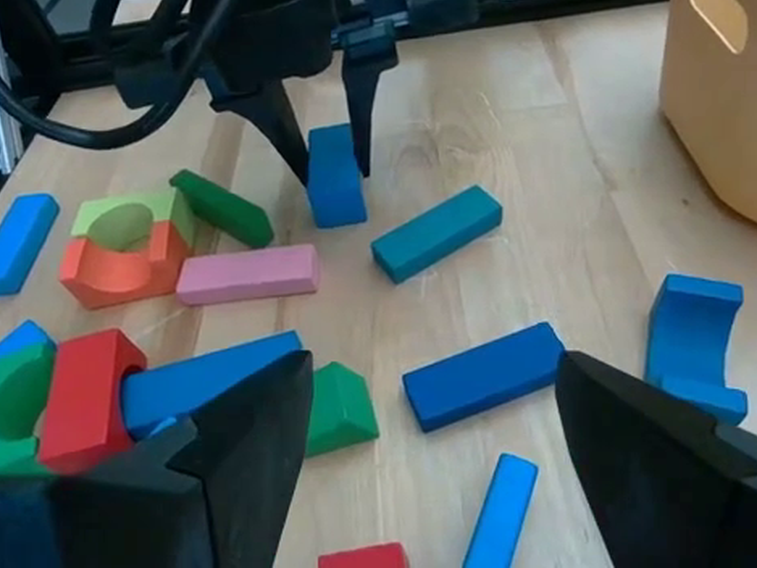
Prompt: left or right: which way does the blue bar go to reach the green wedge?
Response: left

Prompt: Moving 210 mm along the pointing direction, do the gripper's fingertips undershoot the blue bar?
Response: No

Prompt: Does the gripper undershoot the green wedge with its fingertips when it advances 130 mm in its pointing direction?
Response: No

